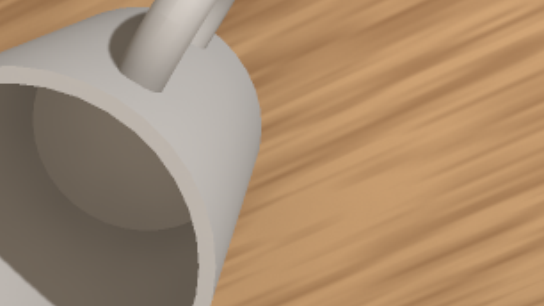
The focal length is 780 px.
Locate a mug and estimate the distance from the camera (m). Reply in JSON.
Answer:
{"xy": [57, 198], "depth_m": 0.233}

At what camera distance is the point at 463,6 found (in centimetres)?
21.7

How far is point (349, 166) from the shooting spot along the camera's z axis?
23.3 cm

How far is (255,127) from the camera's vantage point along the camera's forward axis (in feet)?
0.702

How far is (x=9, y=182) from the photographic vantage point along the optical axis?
21.3 cm

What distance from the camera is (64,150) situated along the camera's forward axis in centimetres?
23.4

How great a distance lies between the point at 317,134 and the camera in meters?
0.231

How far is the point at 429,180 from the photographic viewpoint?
232 millimetres
